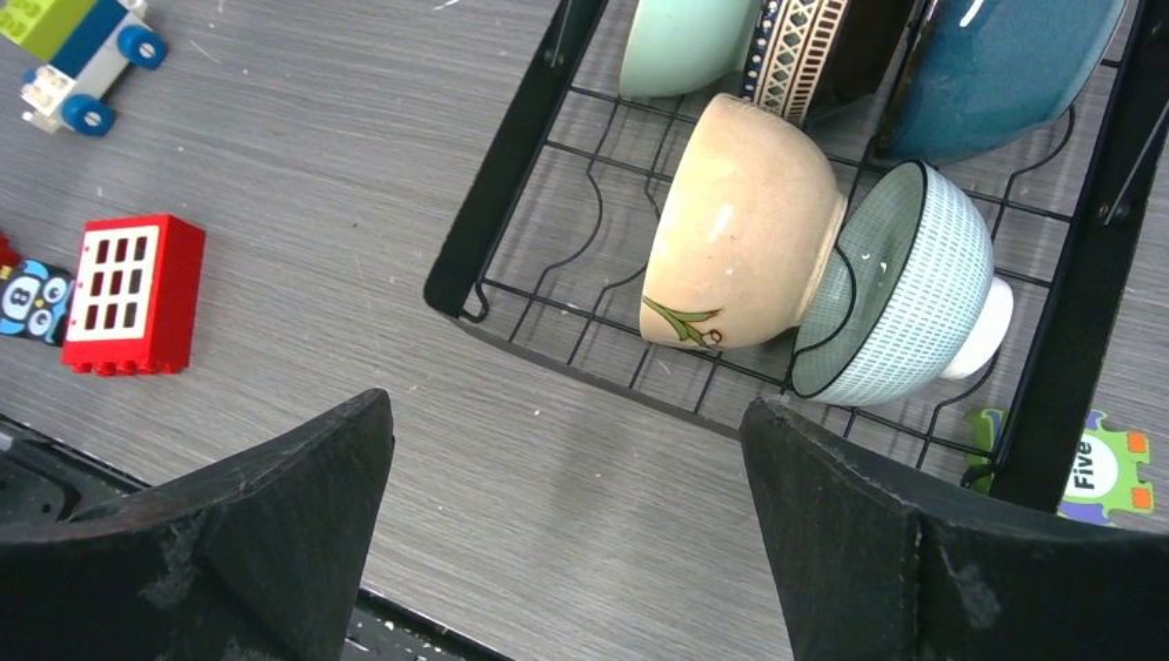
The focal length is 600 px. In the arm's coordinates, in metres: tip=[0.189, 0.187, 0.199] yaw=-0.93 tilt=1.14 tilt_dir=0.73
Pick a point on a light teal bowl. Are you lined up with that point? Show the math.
Light teal bowl: pixel (688, 44)
Going straight down, the gripper lands at: (636, 454)
Offset right in the image ≈ 0.039 m
Offset up in the image ≈ 0.184 m
Image right, in the arm's axes = (cos(yaw), sin(yaw)) = (cos(-0.93), sin(-0.93)) = (0.598, -0.802)
Image up, in the arm's axes = (-sin(yaw), cos(yaw)) = (0.802, 0.598)
Move = offset right × image right + offset up × image up = 0.039 × (0.598, -0.802) + 0.184 × (0.802, 0.598) = (0.171, 0.079) m
New position = tip + move = (0.189, 0.187) + (0.171, 0.079) = (0.360, 0.266) m
Distance to move = √(0.171² + 0.079²) = 0.188 m
Lined up (within 0.02 m)? 0.188 ≥ 0.02, so no
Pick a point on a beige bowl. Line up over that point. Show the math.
Beige bowl: pixel (753, 214)
Going straight down, the gripper lands at: (636, 454)
Offset right in the image ≈ 0.058 m
Offset up in the image ≈ 0.081 m
Image right, in the arm's axes = (cos(yaw), sin(yaw)) = (cos(-0.93), sin(-0.93)) = (0.598, -0.802)
Image up, in the arm's axes = (-sin(yaw), cos(yaw)) = (0.802, 0.598)
Move = offset right × image right + offset up × image up = 0.058 × (0.598, -0.802) + 0.081 × (0.802, 0.598) = (0.100, 0.002) m
New position = tip + move = (0.189, 0.187) + (0.100, 0.002) = (0.289, 0.189) m
Distance to move = √(0.100² + 0.002²) = 0.100 m
Lined up before the move (within 0.02 m)? 0.100 ≥ 0.02, so no
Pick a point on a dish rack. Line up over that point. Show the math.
Dish rack: pixel (538, 271)
Going straight down, the gripper lands at: (636, 454)
Offset right in the image ≈ -0.055 m
Offset up in the image ≈ 0.108 m
Image right, in the arm's axes = (cos(yaw), sin(yaw)) = (cos(-0.93), sin(-0.93)) = (0.598, -0.802)
Image up, in the arm's axes = (-sin(yaw), cos(yaw)) = (0.802, 0.598)
Move = offset right × image right + offset up × image up = -0.055 × (0.598, -0.802) + 0.108 × (0.802, 0.598) = (0.054, 0.109) m
New position = tip + move = (0.189, 0.187) + (0.054, 0.109) = (0.243, 0.296) m
Distance to move = √(0.054² + 0.109²) = 0.122 m
Lined up before the move (within 0.02 m)? 0.122 ≥ 0.02, so no
